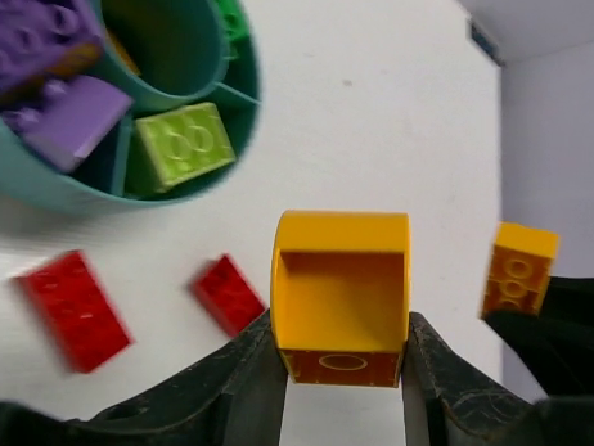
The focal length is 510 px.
Depth reading at the orange-yellow brick at (525, 252)? Answer: around 257 mm
How about the orange-yellow brick at (525, 252), does it exceed 10 mm across? True or false? Answer: true
Using depth, how far is the small green brick at (183, 144) from the orange-yellow brick at (525, 252)? Answer: around 179 mm
Report the depth value at the small green brick at (183, 144). Answer: around 247 mm
